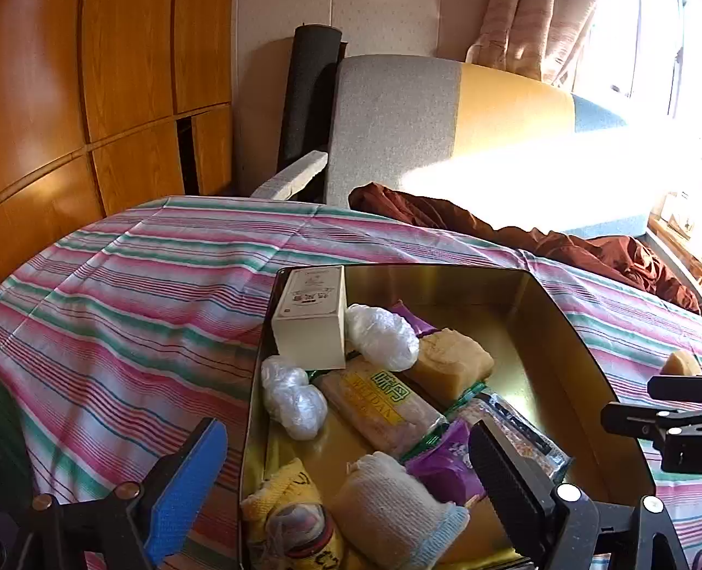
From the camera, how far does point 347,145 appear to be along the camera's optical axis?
0.98m

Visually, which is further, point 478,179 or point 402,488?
point 478,179

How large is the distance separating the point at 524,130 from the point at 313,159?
0.64 metres

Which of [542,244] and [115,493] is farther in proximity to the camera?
[542,244]

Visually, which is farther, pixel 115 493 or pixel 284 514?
pixel 284 514

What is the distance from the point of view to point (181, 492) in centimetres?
6.7

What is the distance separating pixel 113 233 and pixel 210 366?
438 millimetres

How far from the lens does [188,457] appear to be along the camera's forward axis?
0.08 m

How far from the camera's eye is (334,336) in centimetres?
24.7

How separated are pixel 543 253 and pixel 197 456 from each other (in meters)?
0.57

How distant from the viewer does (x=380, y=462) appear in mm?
171

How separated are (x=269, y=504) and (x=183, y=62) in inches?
48.30

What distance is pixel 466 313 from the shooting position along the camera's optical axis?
0.35 meters

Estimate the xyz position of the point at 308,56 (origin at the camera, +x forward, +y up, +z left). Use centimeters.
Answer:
(95.2, 79.2, 14.0)

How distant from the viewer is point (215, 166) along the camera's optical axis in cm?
115.6

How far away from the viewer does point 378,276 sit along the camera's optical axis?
0.34 m

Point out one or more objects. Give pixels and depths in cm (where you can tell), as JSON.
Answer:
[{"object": "gold tin", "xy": [568, 339], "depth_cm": 26.5}, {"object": "cream box", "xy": [311, 322], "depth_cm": 24.2}, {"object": "tan block", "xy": [453, 358], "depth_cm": 25.2}, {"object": "brown cloth", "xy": [540, 240], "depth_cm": 50.1}, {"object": "window", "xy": [677, 54]}]

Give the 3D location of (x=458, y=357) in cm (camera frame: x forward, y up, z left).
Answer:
(25.2, -5.6, -8.6)
